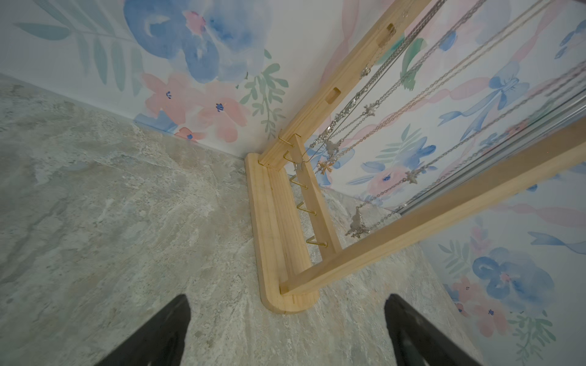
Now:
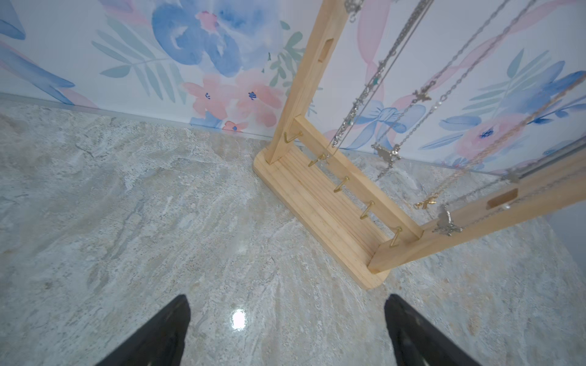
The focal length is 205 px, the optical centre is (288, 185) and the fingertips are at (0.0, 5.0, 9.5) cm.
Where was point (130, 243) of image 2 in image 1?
[41, 259]
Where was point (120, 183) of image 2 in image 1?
[25, 173]
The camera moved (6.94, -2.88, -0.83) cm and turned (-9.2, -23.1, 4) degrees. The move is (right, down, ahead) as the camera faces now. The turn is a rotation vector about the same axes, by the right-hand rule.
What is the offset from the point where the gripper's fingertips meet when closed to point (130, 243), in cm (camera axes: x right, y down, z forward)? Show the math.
Match in image 1: (41, 259)
Lens distortion: small
Without the rotation = (41, 259) rotated by (9.2, 23.1, -4) degrees = (190, 218)
Shift in x = 190 - 130 = 60 px
Pixels from centre = 190 - 288 = -98 px
Depth = (focal length × move right - pixels from centre × move ahead) / shift = (205 × 6.94 - (-98) × (-0.83)) / 60 = (1422.7 - 81.34) / 60 = 1341.36 / 60 = 22.4 cm
Right of the camera ≈ -17.3 cm
Down from the camera ≈ 5.9 cm
Offset = (right, down, depth) - fingertips = (-17.3, 5.9, 22.4) - (0.0, 5.0, 9.5) = (-17.3, 0.9, 12.9) cm
Between the fingers? no
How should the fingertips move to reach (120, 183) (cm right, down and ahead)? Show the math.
Match in image 1: (25, 173)
Lens distortion: small
Without the rotation = (25, 173) rotated by (9.2, 23.1, -4) degrees = (172, 159)
Shift in x = 172 - 120 = 52 px
Pixels from centre = 172 - 288 = -116 px
Depth = (focal length × move right - pixels from centre × move ahead) / shift = (205 × 6.94 - (-116) × (-0.83)) / 52 = (1422.7 - 96.28) / 52 = 1326.42 / 52 = 25.5 cm
Right of the camera = (x - centre x) × depth / focal length = (120 - 288) × 25.5 / 205 = -20.9 cm
Down from the camera = (y - centre y) × depth / focal length = (183 - 185) × 25.5 / 205 = -0.2 cm
Offset = (right, down, depth) - fingertips = (-20.9, -0.2, 25.5) - (0.0, 5.0, 9.5) = (-20.9, -5.2, 16.0) cm
Between the fingers? no
